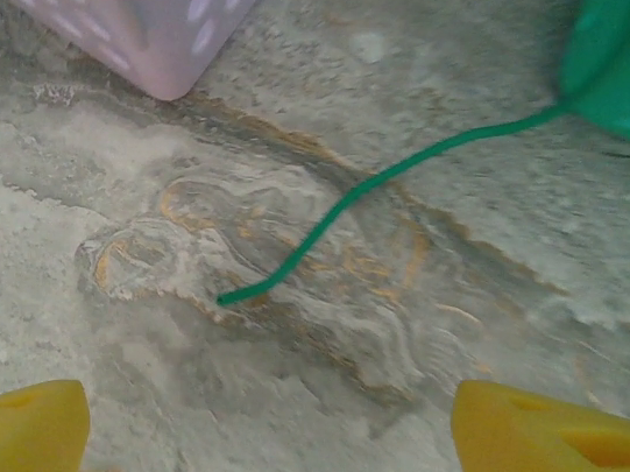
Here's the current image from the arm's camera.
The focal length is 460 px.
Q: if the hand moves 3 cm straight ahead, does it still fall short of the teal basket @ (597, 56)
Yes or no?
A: Yes.
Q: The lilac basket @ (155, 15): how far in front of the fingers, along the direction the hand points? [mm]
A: 26 mm.
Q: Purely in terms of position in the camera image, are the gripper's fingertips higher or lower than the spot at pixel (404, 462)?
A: Higher.
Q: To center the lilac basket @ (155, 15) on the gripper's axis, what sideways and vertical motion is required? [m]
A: Left 0.022 m, then up 0.072 m.
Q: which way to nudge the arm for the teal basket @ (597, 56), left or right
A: Right.
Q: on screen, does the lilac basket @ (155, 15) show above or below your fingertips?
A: Above.
